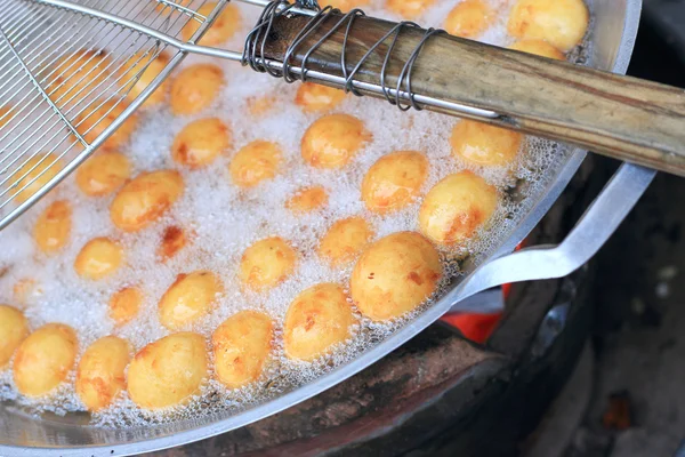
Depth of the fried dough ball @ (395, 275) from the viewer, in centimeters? The depth is 52 centimeters.
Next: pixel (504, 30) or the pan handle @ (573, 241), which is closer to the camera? The pan handle @ (573, 241) is in front.
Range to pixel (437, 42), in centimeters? About 48 centimeters.
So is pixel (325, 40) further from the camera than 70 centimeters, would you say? no
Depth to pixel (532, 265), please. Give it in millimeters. Depth: 435 millimeters.
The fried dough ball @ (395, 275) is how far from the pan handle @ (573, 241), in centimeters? Looks like 13 centimeters.
